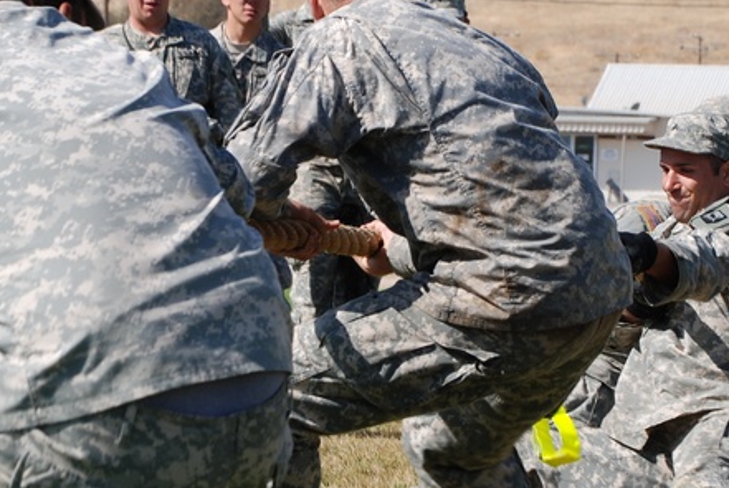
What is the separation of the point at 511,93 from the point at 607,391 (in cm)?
350

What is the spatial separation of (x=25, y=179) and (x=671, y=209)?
4457 millimetres

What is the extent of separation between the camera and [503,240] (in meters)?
4.84

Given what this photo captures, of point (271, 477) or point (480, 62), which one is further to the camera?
point (480, 62)

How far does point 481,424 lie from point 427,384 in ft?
0.89

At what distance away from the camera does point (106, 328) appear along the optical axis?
3.43 metres

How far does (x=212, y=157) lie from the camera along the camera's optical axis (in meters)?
4.19

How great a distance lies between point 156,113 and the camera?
3.72 metres

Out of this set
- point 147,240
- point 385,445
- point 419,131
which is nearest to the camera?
point 147,240

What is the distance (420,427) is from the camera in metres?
5.30

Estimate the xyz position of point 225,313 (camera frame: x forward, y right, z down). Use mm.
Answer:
(3594, -269, 135)

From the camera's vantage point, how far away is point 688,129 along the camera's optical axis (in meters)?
7.25

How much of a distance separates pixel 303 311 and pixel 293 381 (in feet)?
15.1

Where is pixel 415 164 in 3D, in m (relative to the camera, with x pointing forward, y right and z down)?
(4.92, 0.14, -0.21)

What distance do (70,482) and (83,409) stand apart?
146 mm

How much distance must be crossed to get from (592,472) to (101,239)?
4044mm

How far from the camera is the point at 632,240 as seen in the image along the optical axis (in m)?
5.32

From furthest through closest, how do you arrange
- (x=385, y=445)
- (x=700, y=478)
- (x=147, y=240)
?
(x=385, y=445), (x=700, y=478), (x=147, y=240)

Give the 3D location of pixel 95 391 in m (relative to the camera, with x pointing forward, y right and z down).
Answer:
(3.43, -0.50, 0.27)

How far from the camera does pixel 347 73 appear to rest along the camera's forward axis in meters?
4.94

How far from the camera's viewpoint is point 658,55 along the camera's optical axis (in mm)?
77485

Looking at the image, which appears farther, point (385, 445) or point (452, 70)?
point (385, 445)

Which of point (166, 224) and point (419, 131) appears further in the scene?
point (419, 131)
